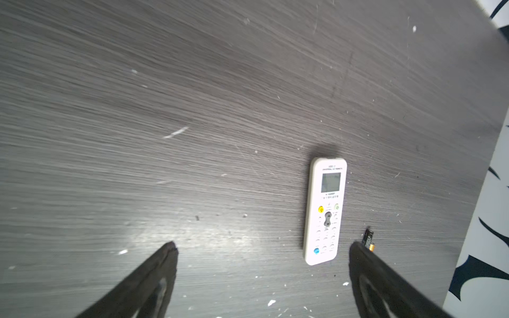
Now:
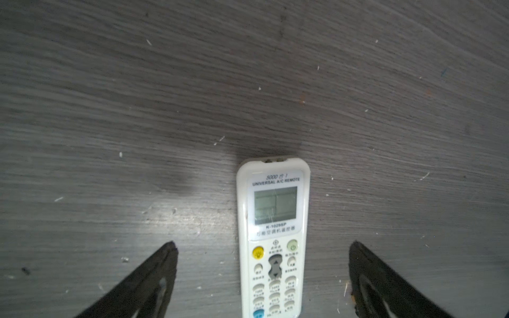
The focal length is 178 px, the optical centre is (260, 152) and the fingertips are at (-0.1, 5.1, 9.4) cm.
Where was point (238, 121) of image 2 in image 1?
[310, 137]
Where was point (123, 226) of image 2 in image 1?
[248, 193]
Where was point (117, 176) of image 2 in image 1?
[252, 164]
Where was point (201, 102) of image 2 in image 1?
[295, 126]
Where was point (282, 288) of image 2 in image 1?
[329, 234]
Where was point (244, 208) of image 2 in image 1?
[316, 183]
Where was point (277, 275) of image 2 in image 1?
[328, 225]
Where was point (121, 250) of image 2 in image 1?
[245, 209]
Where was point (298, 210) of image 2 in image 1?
[340, 186]
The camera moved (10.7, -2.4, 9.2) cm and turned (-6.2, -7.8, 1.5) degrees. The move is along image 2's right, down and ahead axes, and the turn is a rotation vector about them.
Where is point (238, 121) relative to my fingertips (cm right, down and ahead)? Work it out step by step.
Same point in image 1: (310, 137)
Lens distortion: small
Corrected for the turn = (310, 137) rotated by (6.2, 7.8, -1.5) degrees = (338, 114)
Disparity in x = 338 - 238 = 100 px
Pixels from centre = 338 - 260 = 78 px
Depth = (focal length × move right - pixels from centre × move ahead) / disparity = (178 × 10.7 - 78 × 9.2) / 100 = (1904.6 - 717.6) / 100 = 1187 / 100 = 11.9 cm
Right of the camera ≈ -1.5 cm
Down from the camera ≈ -1.9 cm
From the fingertips = (right, down, depth) - fingertips = (-1.5, -1.9, 11.9) - (-0.1, 5.1, 9.4) = (-1.4, -7.0, 2.5) cm
Between the fingers? no
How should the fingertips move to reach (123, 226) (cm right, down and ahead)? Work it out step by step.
Same point in image 1: (248, 193)
Lens distortion: small
Corrected for the turn = (248, 193) rotated by (6.2, 7.8, -1.5) degrees = (273, 173)
Disparity in x = 273 - 123 = 150 px
Pixels from centre = 273 - 260 = 13 px
Depth = (focal length × move right - pixels from centre × move ahead) / disparity = (178 × 10.7 - 13 × 9.2) / 150 = (1904.6 - 119.6) / 150 = 1785 / 150 = 11.9 cm
Right of the camera ≈ -9.2 cm
Down from the camera ≈ 4.7 cm
From the fingertips = (right, down, depth) - fingertips = (-9.2, 4.7, 11.9) - (-0.1, 5.1, 9.4) = (-9.1, -0.4, 2.5) cm
Between the fingers? no
